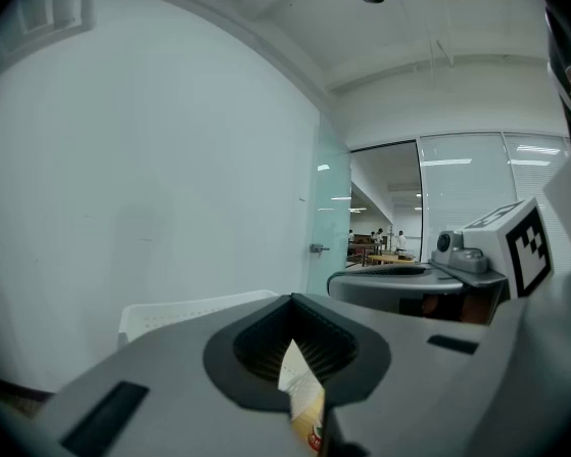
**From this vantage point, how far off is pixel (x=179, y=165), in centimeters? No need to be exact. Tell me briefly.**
Maybe 61 centimeters.

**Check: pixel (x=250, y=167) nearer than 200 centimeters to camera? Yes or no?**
Yes

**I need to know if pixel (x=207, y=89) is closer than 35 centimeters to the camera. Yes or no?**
No

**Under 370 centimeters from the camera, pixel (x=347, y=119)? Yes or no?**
Yes

